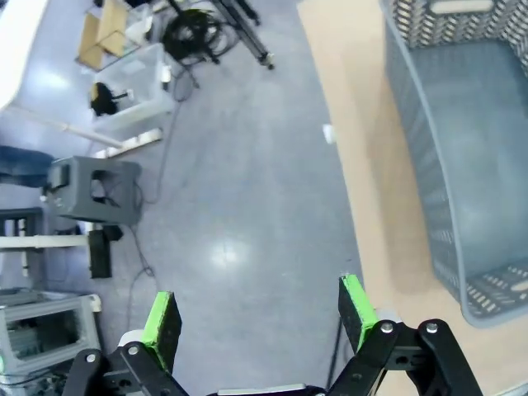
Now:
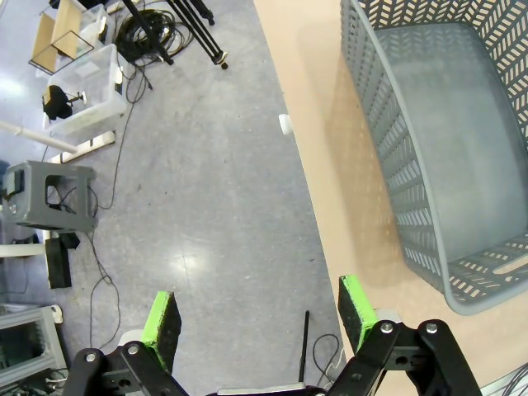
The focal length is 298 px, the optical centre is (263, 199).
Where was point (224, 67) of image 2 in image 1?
[270, 68]
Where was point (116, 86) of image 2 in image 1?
[163, 84]
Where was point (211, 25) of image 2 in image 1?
[257, 25]
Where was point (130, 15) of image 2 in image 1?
[176, 14]
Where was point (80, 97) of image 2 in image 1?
[126, 95]
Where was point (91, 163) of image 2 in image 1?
[137, 159]
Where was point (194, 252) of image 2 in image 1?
[235, 247]
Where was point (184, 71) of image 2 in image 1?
[230, 71]
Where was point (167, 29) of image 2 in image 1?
[212, 29]
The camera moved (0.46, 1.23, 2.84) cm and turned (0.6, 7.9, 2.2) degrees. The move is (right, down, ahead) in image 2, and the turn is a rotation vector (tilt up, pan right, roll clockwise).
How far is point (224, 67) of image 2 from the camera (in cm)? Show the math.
Same point in image 1: (270, 68)
Lens distortion: too large to triangulate
Depth ≈ 127.8 cm
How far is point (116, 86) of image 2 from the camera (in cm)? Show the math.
Same point in image 1: (163, 84)
Lens distortion: too large to triangulate
Depth ≈ 130.6 cm
